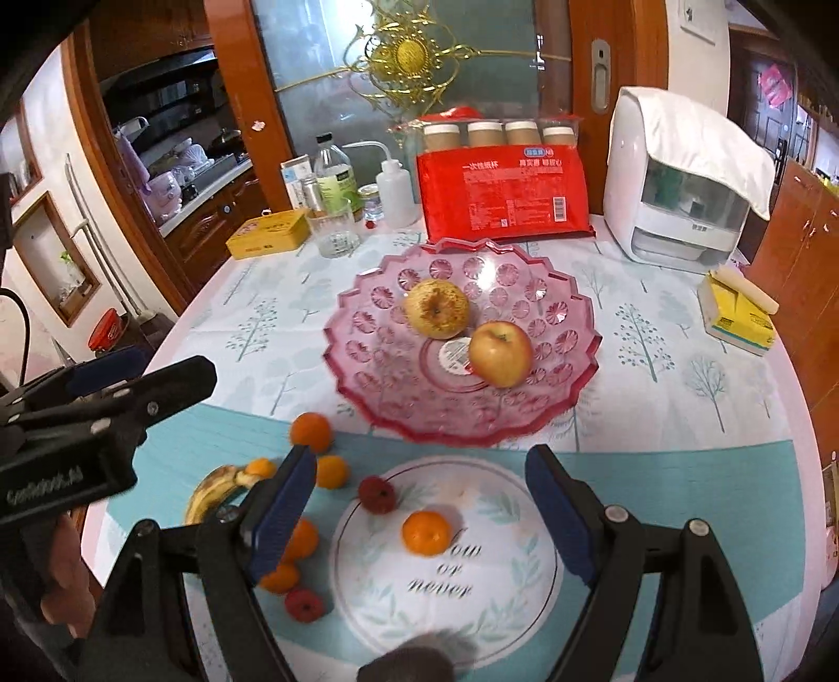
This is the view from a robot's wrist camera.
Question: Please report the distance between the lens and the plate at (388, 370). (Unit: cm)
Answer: About 33.5 cm.

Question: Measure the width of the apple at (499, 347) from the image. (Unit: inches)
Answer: About 2.4 in.

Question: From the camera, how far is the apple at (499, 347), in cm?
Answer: About 28.6 cm.

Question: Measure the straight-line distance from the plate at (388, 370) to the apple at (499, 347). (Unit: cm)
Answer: About 11.8 cm.

